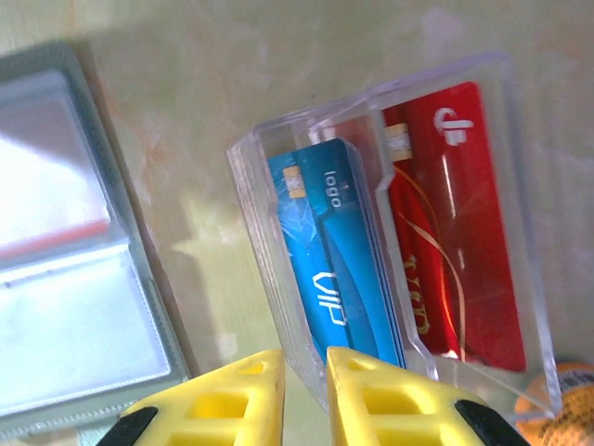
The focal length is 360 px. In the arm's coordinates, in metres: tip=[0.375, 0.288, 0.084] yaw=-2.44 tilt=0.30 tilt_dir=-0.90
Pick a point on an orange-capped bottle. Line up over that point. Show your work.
Orange-capped bottle: at (568, 410)
Going straight down, the gripper lands at: (304, 303)
Error right in the image ≈ 0.105 m
Error up in the image ≈ -0.048 m
Image right, in the arm's axes = (cos(yaw), sin(yaw)) = (cos(-2.44), sin(-2.44)) = (-0.764, -0.645)
Image up, in the arm's axes = (-sin(yaw), cos(yaw)) = (0.645, -0.764)
Move = error right × image right + error up × image up = 0.105 × (-0.764, -0.645) + (-0.048) × (0.645, -0.764) = (-0.111, -0.031) m
Target = tip + move = (0.375, 0.288) + (-0.111, -0.031) = (0.264, 0.257) m
Length of the move = √((-0.111)² + (-0.031)²) = 0.115 m
Lined up already (within 0.02 m)? 0.115 ≥ 0.02, so no
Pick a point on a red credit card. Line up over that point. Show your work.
Red credit card: at (450, 233)
Going straight down, the gripper lands at: (304, 303)
Error right in the image ≈ 0.044 m
Error up in the image ≈ 0.030 m
Image right, in the arm's axes = (cos(yaw), sin(yaw)) = (cos(-2.44), sin(-2.44)) = (-0.764, -0.645)
Image up, in the arm's axes = (-sin(yaw), cos(yaw)) = (0.645, -0.764)
Move = error right × image right + error up × image up = 0.044 × (-0.764, -0.645) + 0.030 × (0.645, -0.764) = (-0.014, -0.051) m
Target = tip + move = (0.375, 0.288) + (-0.014, -0.051) = (0.361, 0.237) m
Length of the move = √((-0.014)² + (-0.051)²) = 0.053 m
Lined up already (within 0.02 m)? 0.053 ≥ 0.02, so no
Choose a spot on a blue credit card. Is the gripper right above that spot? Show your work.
Blue credit card: at (334, 251)
Going straight down, the gripper lands at: (304, 303)
Error right in the image ≈ 0.010 m
Error up in the image ≈ 0.023 m
Image right, in the arm's axes = (cos(yaw), sin(yaw)) = (cos(-2.44), sin(-2.44)) = (-0.764, -0.645)
Image up, in the arm's axes = (-sin(yaw), cos(yaw)) = (0.645, -0.764)
Move = error right × image right + error up × image up = 0.010 × (-0.764, -0.645) + 0.023 × (0.645, -0.764) = (0.007, -0.024) m
Target = tip + move = (0.375, 0.288) + (0.007, -0.024) = (0.382, 0.264) m
Length of the move = √(0.007² + (-0.024)²) = 0.025 m
Lined up (within 0.02 m)? 0.025 ≥ 0.02, so no
